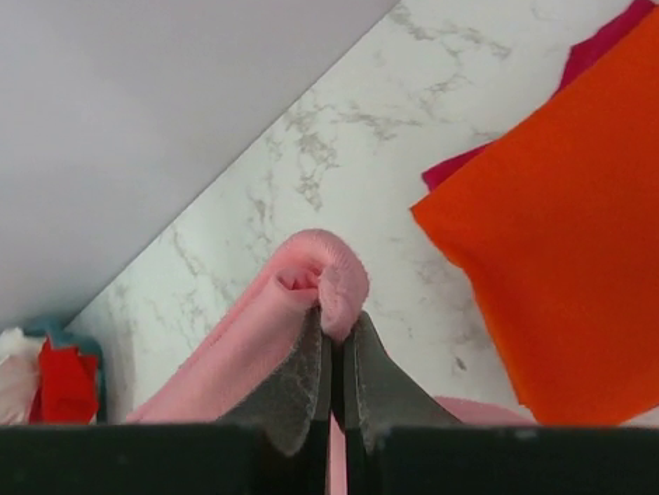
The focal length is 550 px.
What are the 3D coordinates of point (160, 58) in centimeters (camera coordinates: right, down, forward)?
(-16.0, -17.9, 52.2)

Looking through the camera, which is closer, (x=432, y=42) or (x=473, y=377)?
(x=473, y=377)

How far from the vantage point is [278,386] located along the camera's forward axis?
0.306 feet

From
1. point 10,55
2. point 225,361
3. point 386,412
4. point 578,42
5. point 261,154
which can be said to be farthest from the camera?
point 261,154

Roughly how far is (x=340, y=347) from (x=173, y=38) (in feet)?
1.531

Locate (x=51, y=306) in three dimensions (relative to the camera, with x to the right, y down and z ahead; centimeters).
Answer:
(-45.4, 9.6, 90.6)

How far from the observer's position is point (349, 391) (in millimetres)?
92

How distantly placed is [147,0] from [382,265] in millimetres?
308

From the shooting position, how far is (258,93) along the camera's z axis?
23.69 inches

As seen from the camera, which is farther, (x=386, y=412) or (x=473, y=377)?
(x=473, y=377)

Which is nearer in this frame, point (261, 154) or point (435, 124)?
point (435, 124)

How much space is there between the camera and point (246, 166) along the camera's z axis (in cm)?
67.8

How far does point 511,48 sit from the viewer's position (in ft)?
1.483

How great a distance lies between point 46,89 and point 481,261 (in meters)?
0.425

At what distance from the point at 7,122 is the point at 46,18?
13.6 cm

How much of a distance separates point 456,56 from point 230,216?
1.106 feet

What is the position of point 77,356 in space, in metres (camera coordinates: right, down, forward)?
(-0.351, 0.153, 0.773)

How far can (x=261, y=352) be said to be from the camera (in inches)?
6.20

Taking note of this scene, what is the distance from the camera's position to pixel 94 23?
18.45 inches

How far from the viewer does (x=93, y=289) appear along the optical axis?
896 mm

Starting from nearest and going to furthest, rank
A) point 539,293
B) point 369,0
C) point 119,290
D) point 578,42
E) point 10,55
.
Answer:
point 539,293, point 578,42, point 10,55, point 369,0, point 119,290

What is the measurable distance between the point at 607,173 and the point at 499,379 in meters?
0.178

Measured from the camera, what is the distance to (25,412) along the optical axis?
32.91 inches
